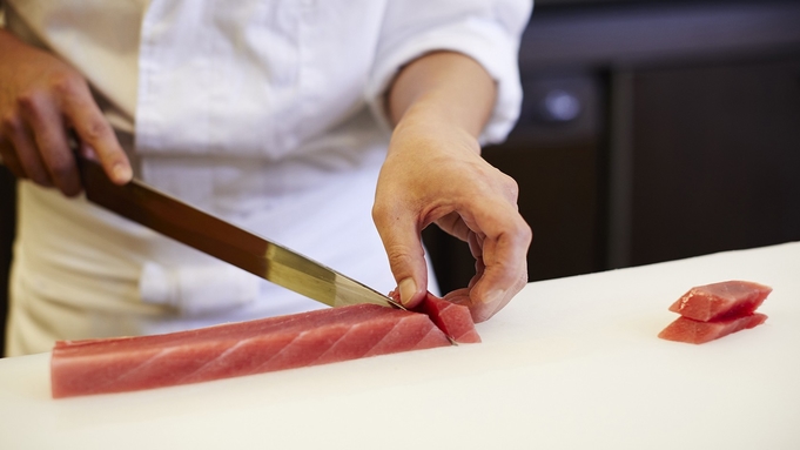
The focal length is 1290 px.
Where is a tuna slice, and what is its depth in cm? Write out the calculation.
Location: (241, 350)
Endpoints: (51, 371), (459, 322)
Size in the image = √((459 − 51)² + (371 − 322)²) = 411 px
True size ≈ 23.4 cm
Depth = focal length × true size / size in the image = 1290 × 23.4 / 411 = 73.4 cm
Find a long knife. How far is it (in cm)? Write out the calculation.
Location: (223, 241)
Endpoints: (82, 178), (402, 307)
Size in the image = √((402 − 82)² + (307 − 178)²) = 345 px
True size ≈ 22.5 cm
Depth = focal length × true size / size in the image = 1290 × 22.5 / 345 = 84.1 cm
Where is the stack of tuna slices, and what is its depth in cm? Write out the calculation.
Location: (716, 311)
Endpoints: (658, 335), (771, 291)
Size in the image = √((771 − 658)² + (335 − 291)²) = 121 px
True size ≈ 7.2 cm
Depth = focal length × true size / size in the image = 1290 × 7.2 / 121 = 76.8 cm
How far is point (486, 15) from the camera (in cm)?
100.5
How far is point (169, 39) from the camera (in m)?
0.911
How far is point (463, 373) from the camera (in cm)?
73.0
